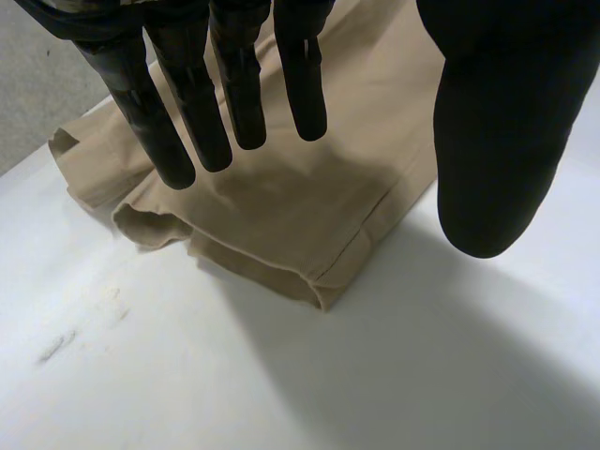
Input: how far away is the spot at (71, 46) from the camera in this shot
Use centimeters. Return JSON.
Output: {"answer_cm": 60.8}
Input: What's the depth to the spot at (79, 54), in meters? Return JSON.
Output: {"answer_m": 0.618}
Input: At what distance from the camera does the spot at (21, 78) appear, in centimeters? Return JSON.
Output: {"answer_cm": 59.2}
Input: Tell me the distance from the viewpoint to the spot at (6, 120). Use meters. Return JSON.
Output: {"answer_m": 0.605}
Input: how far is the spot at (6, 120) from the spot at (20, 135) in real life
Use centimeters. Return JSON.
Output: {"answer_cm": 2.9}
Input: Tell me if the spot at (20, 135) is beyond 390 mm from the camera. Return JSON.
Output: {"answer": true}
